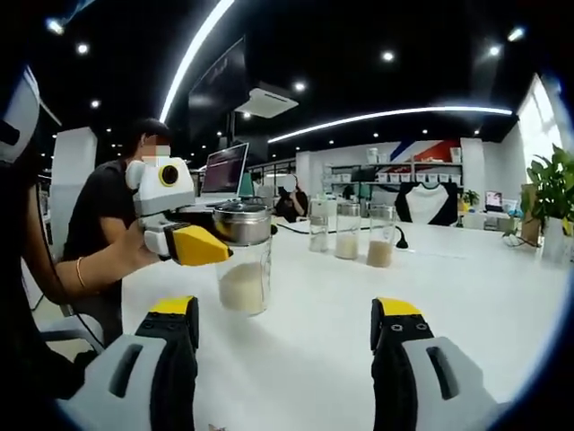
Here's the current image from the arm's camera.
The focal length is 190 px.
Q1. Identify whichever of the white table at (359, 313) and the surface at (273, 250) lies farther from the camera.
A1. the surface at (273, 250)

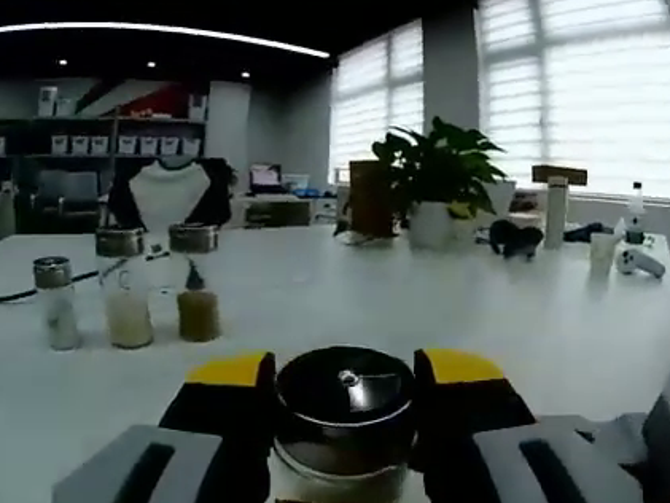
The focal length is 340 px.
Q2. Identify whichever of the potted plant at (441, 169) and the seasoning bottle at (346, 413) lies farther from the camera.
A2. the potted plant

